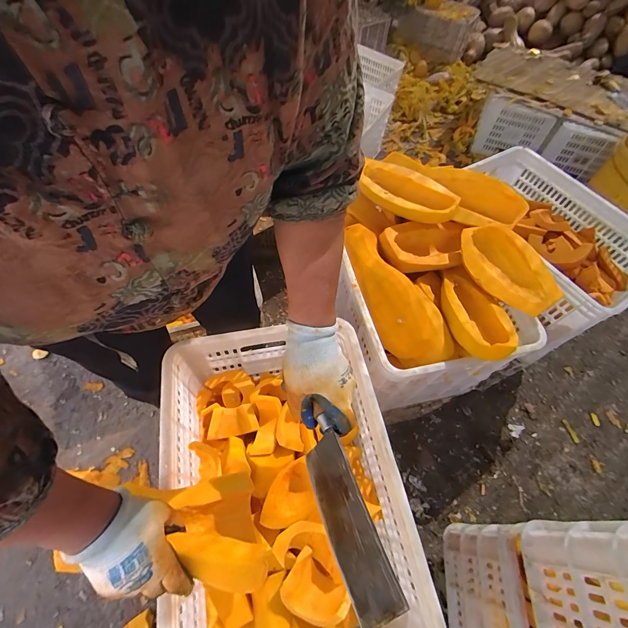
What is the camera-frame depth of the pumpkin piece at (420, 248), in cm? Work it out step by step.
Edges: (378, 247), (461, 248)
True size across the line of sight ≈ 19.1 cm
Apparent size = √((461 - 378)² + (248 - 247)²) = 83 px
Focal length ≈ 330 px
Distance from the camera = focal length · true size / apparent size = 330 · 19.1 / 83 = 75.9 cm
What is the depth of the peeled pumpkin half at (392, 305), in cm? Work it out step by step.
Edges: (360, 224), (421, 366)
True size across the line of sight ≈ 32.7 cm
Apparent size = √((421 - 360)² + (366 - 224)²) = 155 px
Distance from the camera = focal length · true size / apparent size = 330 · 32.7 / 155 = 69.6 cm
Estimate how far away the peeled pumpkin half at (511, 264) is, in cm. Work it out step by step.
Edges: (467, 228), (548, 309)
True size across the line of sight ≈ 24.1 cm
Apparent size = √((548 - 467)² + (309 - 228)²) = 115 px
Distance from the camera = focal length · true size / apparent size = 330 · 24.1 / 115 = 69.2 cm
